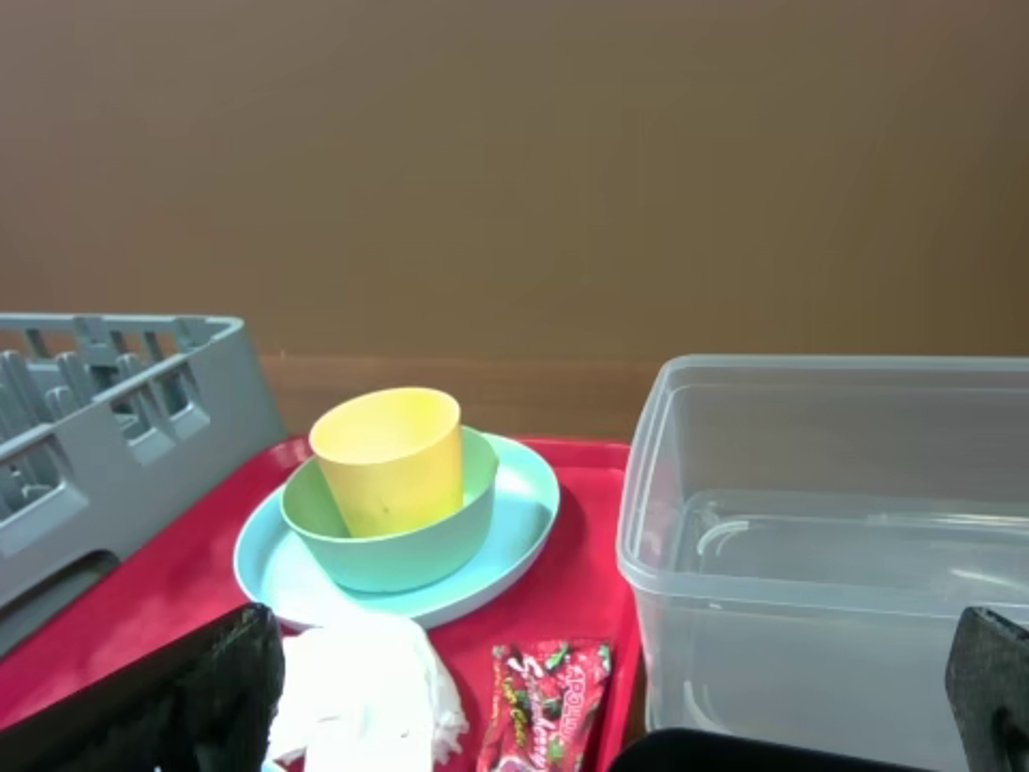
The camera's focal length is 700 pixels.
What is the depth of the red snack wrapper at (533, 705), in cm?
30.6
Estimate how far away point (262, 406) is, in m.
0.499
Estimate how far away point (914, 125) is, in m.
0.516
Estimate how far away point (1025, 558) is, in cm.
36.1
